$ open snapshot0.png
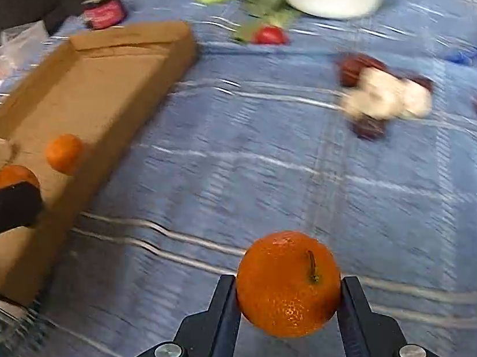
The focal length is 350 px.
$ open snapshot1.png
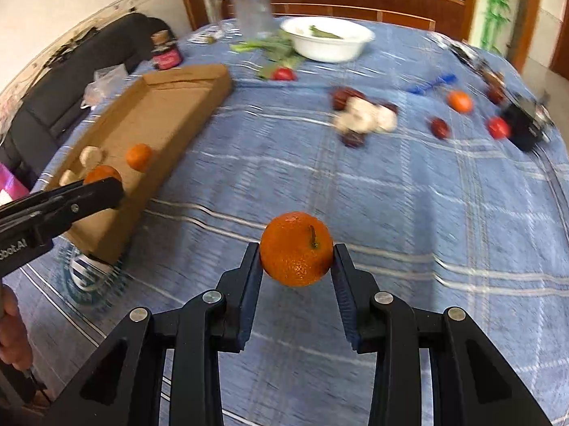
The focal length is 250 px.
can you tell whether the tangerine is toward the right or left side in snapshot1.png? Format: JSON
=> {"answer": "left"}
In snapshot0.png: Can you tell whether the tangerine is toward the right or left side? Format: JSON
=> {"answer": "left"}
